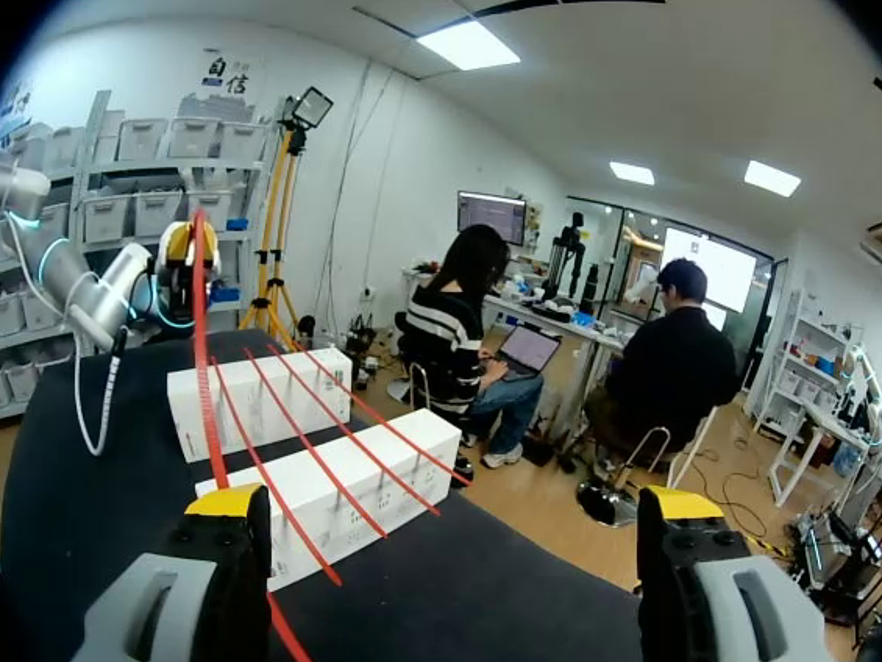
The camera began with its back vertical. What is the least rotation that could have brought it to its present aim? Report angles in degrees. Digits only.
17
